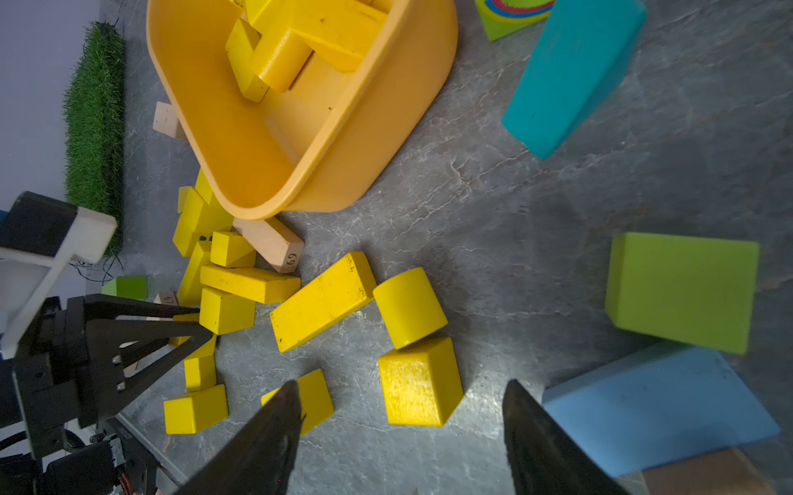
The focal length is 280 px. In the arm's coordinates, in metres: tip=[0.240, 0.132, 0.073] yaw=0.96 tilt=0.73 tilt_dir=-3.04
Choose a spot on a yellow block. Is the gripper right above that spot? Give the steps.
Yellow block: pixel (420, 380)
Where the gripper would land: (445, 361)
Offset right in the picture ≈ -0.008 m
Offset up in the picture ≈ -0.007 m
Picture right, in the arm's axes = (cos(yaw), sin(yaw)) = (cos(0.96), sin(0.96)) = (0.574, 0.819)
Picture up, in the arm's axes = (-sin(yaw), cos(yaw)) = (-0.819, 0.574)
Move = offset right × picture right + offset up × picture up = -0.008 × (0.574, 0.819) + (-0.007) × (-0.819, 0.574) = (0.001, -0.011) m
New position = tip + move = (0.240, 0.132) + (0.001, -0.011) = (0.241, 0.121) m
Distance to move = √(0.001² + (-0.011)²) = 0.011 m
Lined up (within 0.02 m)? 0.011 < 0.02, so yes
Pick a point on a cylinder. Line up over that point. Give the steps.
Cylinder: pixel (410, 306)
Where the gripper would land: (445, 361)
Offset right in the picture ≈ -0.016 m
Offset up in the picture ≈ 0.023 m
Picture right, in the arm's axes = (cos(yaw), sin(yaw)) = (cos(0.96), sin(0.96)) = (0.574, 0.819)
Picture up, in the arm's axes = (-sin(yaw), cos(yaw)) = (-0.819, 0.574)
Move = offset right × picture right + offset up × picture up = -0.016 × (0.574, 0.819) + 0.023 × (-0.819, 0.574) = (-0.028, 0.000) m
New position = tip + move = (0.240, 0.132) + (-0.028, 0.000) = (0.212, 0.132) m
Distance to move = √((-0.028)² + 0.000²) = 0.028 m
Lined up already (within 0.02 m)? 0.028 ≥ 0.02, so no
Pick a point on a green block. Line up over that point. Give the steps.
Green block: pixel (682, 291)
Where the gripper would land: (445, 361)
Offset right in the picture ≈ 0.080 m
Offset up in the picture ≈ 0.035 m
Picture right, in the arm's axes = (cos(yaw), sin(yaw)) = (cos(0.96), sin(0.96)) = (0.574, 0.819)
Picture up, in the arm's axes = (-sin(yaw), cos(yaw)) = (-0.819, 0.574)
Move = offset right × picture right + offset up × picture up = 0.080 × (0.574, 0.819) + 0.035 × (-0.819, 0.574) = (0.017, 0.086) m
New position = tip + move = (0.240, 0.132) + (0.017, 0.086) = (0.257, 0.218) m
Distance to move = √(0.017² + 0.086²) = 0.088 m
Lined up already (within 0.02 m)? 0.088 ≥ 0.02, so no
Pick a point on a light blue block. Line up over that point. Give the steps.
Light blue block: pixel (657, 411)
Where the gripper would land: (445, 361)
Offset right in the picture ≈ 0.075 m
Offset up in the picture ≈ -0.005 m
Picture right, in the arm's axes = (cos(yaw), sin(yaw)) = (cos(0.96), sin(0.96)) = (0.574, 0.819)
Picture up, in the arm's axes = (-sin(yaw), cos(yaw)) = (-0.819, 0.574)
Move = offset right × picture right + offset up × picture up = 0.075 × (0.574, 0.819) + (-0.005) × (-0.819, 0.574) = (0.047, 0.059) m
New position = tip + move = (0.240, 0.132) + (0.047, 0.059) = (0.287, 0.191) m
Distance to move = √(0.047² + 0.059²) = 0.075 m
Lined up already (within 0.02 m)? 0.075 ≥ 0.02, so no
